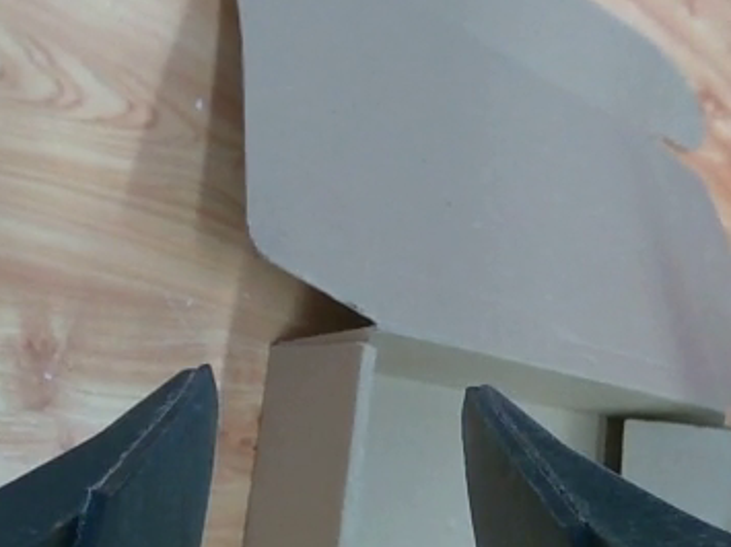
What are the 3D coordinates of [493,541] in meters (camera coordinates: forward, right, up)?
(0.114, 0.018, -0.038)

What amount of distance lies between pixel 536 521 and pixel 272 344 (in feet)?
0.804

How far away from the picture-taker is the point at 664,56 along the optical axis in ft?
1.787

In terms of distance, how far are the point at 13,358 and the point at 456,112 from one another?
0.216 m

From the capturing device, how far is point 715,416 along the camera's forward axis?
441 mm

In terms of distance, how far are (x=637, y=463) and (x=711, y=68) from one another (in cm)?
30.8

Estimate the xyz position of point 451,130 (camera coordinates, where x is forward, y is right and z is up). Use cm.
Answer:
(36.2, 3.8, 6.4)

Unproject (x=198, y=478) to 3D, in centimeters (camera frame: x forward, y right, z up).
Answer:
(13.1, -2.8, -3.4)

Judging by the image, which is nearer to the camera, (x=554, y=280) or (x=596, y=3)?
(x=554, y=280)

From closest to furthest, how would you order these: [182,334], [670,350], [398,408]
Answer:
[182,334], [398,408], [670,350]

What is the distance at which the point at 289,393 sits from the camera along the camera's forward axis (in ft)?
1.015

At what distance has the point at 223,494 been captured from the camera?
1.009 feet

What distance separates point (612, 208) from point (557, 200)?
55 millimetres

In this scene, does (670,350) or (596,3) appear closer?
(670,350)

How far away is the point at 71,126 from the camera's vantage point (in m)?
0.282

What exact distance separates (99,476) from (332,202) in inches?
8.02

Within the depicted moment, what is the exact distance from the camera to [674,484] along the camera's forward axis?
43.5cm

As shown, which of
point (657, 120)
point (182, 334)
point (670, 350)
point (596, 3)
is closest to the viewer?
point (182, 334)

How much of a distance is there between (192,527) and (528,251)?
265 mm

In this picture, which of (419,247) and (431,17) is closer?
(419,247)

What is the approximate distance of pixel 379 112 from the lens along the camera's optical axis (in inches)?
12.99

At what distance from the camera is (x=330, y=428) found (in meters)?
0.285

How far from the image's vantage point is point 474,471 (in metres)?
0.131
